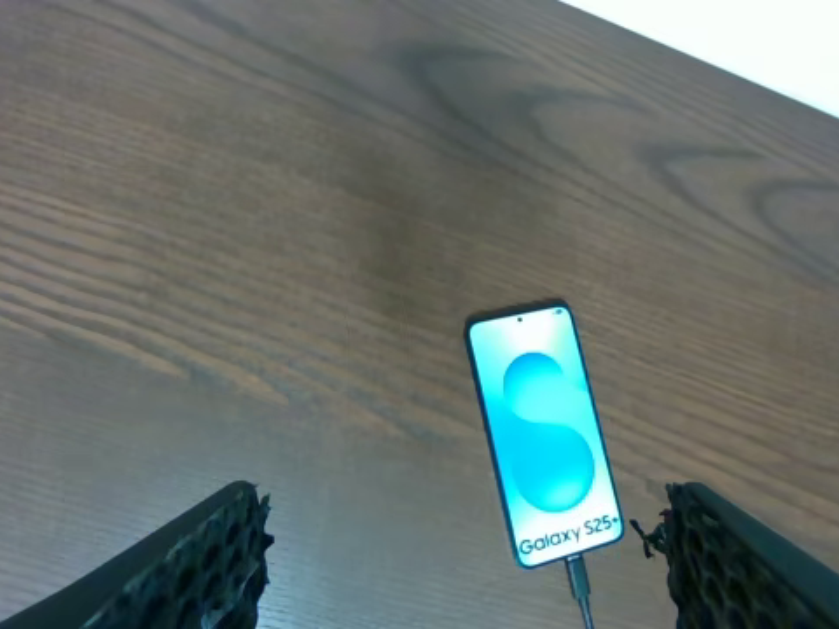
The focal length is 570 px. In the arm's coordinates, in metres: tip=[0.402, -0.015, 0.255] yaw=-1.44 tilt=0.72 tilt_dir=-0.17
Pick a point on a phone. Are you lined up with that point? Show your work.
Phone: at (551, 462)
Spot straight below the gripper: (350, 464)
Gap right in the picture ≈ 0.125 m
Gap up in the picture ≈ 0.002 m
Picture right, in the arm's axes = (cos(yaw), sin(yaw)) = (cos(-1.44), sin(-1.44)) = (0.130, -0.991)
Picture up, in the arm's axes = (-sin(yaw), cos(yaw)) = (0.991, 0.130)
Move = gap right * picture right + gap up * picture up = 0.125 * (0.130, -0.991) + 0.002 * (0.991, 0.130) = (0.018, -0.124) m
Target = tip + move = (0.402, -0.015) + (0.018, -0.124) = (0.420, -0.139) m
Distance to move = sqrt(0.018^2 + (-0.124)^2) = 0.125 m
Lined up (within 0.02 m)? 0.125 >= 0.02, so no
